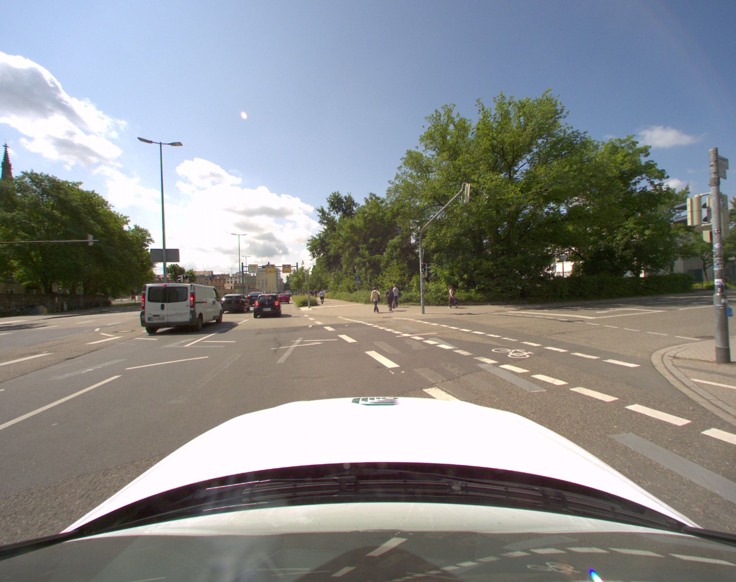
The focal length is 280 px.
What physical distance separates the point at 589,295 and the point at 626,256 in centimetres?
563

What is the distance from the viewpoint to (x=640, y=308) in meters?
14.9

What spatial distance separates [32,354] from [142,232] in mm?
49344

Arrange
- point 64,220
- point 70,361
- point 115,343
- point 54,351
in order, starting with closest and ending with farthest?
point 70,361 < point 54,351 < point 115,343 < point 64,220

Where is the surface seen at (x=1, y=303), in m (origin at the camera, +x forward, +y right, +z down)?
(27.70, -35.08, 1.19)

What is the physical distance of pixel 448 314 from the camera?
1685 centimetres

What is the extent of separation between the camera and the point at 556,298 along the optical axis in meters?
23.0

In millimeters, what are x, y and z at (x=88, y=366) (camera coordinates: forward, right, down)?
(6224, -6024, 1612)

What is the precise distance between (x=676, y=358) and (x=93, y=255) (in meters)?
53.7

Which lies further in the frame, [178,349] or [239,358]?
[178,349]

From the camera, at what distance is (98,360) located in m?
6.87

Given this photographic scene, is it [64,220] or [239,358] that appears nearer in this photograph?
[239,358]

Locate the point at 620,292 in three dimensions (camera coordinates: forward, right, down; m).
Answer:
(25.58, 23.03, 0.17)

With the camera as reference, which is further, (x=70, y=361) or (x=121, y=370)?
(x=70, y=361)

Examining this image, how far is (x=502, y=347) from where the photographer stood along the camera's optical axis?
700 centimetres

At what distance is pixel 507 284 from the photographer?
2221 centimetres

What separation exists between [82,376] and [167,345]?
305cm

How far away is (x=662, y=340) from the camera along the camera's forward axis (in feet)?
24.5

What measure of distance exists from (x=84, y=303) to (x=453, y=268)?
54.8m

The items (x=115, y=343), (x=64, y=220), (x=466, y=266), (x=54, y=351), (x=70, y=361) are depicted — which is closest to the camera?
(x=70, y=361)

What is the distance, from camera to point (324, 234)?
182 feet

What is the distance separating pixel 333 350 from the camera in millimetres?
7158

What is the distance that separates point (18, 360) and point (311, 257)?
44.1 m
